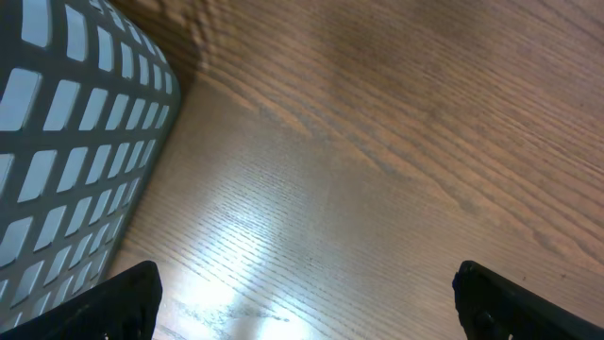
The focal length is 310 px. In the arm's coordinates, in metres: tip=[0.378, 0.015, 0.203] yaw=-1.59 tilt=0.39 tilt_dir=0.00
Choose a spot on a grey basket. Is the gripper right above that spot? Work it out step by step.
Grey basket: pixel (91, 93)
Going straight down, the gripper lands at: (305, 189)
Error right in the image ~ -0.109 m
Error up in the image ~ 0.068 m
Image right, in the arm's axes = (cos(yaw), sin(yaw)) = (cos(-1.59), sin(-1.59)) = (-0.019, -1.000)
Image up, in the arm's axes = (-sin(yaw), cos(yaw)) = (1.000, -0.019)
Move = error right * image right + error up * image up = -0.109 * (-0.019, -1.000) + 0.068 * (1.000, -0.019) = (0.070, 0.108) m
Target = tip + move = (0.378, 0.015) + (0.070, 0.108) = (0.448, 0.123) m
Length of the move = sqrt(0.070**2 + 0.108**2) = 0.129 m
Lined up (within 0.02 m)? 0.129 >= 0.02, so no
